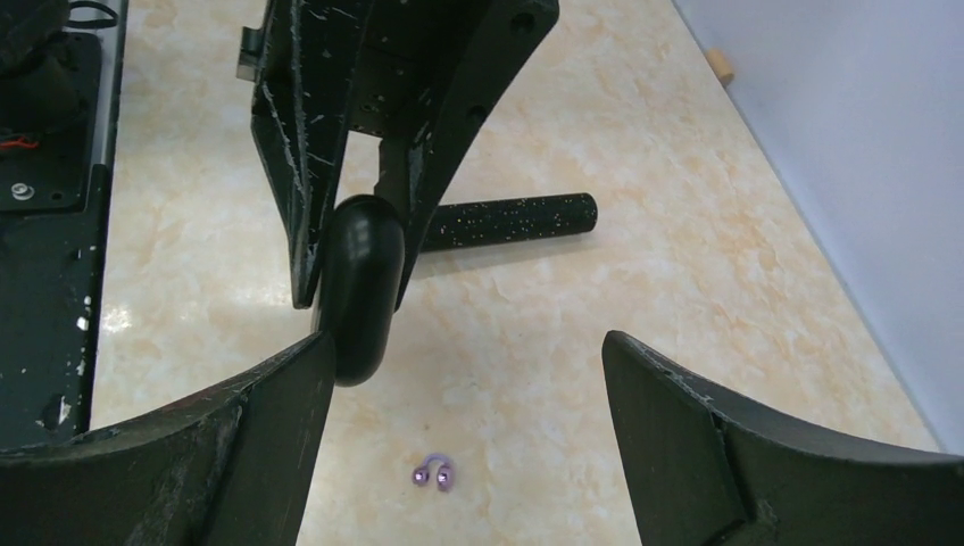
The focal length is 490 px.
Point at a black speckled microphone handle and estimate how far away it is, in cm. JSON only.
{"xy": [510, 221], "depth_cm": 44.1}
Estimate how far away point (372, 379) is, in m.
0.381
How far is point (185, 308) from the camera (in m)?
0.374
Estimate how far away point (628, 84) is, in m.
0.621
